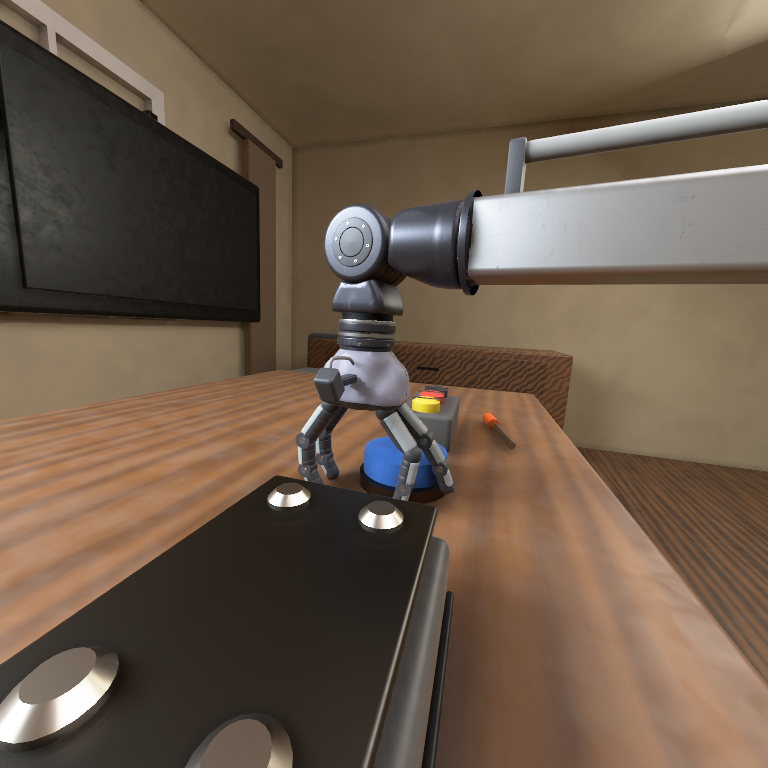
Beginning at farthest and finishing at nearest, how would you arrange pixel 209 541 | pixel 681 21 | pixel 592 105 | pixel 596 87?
1. pixel 592 105
2. pixel 596 87
3. pixel 681 21
4. pixel 209 541

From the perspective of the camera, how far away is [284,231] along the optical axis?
3356 millimetres

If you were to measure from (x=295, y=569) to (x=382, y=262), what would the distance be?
0.244m

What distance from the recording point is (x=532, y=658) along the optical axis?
19.6 centimetres

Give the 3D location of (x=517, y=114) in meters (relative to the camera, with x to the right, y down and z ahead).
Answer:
(1.057, -2.133, 2.662)

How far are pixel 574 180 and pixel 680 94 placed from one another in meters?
0.751

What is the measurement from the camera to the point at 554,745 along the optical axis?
15.5cm

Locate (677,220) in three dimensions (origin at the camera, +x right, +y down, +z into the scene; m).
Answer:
(0.182, -0.102, 0.209)

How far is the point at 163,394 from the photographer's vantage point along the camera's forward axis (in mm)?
810

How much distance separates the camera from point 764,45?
1941 mm

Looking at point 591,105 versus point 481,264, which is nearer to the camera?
point 481,264

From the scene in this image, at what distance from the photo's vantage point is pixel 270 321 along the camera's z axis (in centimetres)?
307.9

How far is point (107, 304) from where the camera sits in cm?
172.1

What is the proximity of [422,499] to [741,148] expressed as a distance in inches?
147.06

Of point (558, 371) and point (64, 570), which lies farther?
point (558, 371)

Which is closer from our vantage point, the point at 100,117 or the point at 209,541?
the point at 209,541

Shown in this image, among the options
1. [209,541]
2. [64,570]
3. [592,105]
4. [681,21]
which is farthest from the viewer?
[592,105]

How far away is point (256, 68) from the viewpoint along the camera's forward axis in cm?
231.8

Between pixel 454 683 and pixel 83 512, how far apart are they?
351mm

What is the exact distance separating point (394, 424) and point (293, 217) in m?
3.703

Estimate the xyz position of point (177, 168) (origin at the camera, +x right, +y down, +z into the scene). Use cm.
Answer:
(-122.3, -127.6, 199.1)

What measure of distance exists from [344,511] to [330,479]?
0.211 metres

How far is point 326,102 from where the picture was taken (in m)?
2.635
